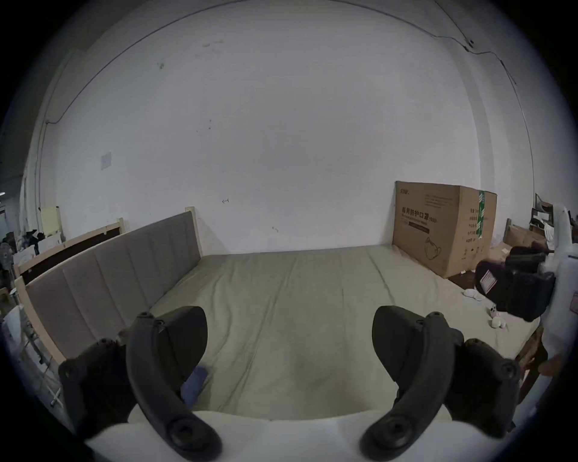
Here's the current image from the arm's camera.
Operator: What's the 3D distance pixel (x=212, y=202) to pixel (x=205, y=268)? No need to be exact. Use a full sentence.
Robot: Pixel (x=205, y=268) lies at a distance from pixel (x=212, y=202) of about 45 centimeters.
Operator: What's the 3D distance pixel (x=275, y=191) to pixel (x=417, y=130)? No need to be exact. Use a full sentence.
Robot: Pixel (x=417, y=130) lies at a distance from pixel (x=275, y=191) of about 126 centimeters.
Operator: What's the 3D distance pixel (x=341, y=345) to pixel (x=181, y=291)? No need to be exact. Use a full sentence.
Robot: Pixel (x=181, y=291) lies at a distance from pixel (x=341, y=345) of about 76 centimeters.
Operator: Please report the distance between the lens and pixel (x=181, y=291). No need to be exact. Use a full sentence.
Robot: Pixel (x=181, y=291) has a depth from the camera of 72 centimeters.
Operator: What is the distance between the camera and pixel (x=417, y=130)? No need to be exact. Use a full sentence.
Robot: Measured from the camera, pixel (x=417, y=130) is 96 centimeters away.
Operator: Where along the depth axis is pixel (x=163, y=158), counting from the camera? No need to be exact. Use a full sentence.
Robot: The distance between the lens and pixel (x=163, y=158) is 100 centimeters.
